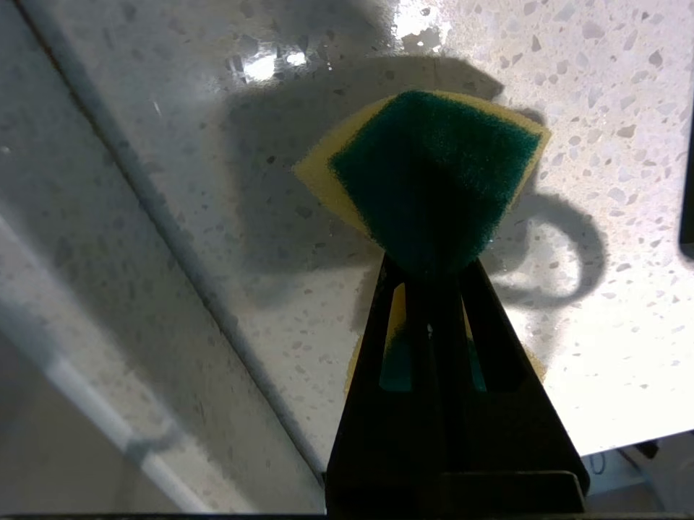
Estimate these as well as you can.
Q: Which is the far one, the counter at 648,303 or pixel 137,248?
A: The counter at 648,303
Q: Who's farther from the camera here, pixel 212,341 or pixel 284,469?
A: Pixel 284,469
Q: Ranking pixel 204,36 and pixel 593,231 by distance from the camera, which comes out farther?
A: Pixel 593,231
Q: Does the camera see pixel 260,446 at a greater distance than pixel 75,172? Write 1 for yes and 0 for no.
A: 1
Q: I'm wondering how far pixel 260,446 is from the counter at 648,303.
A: 6 inches
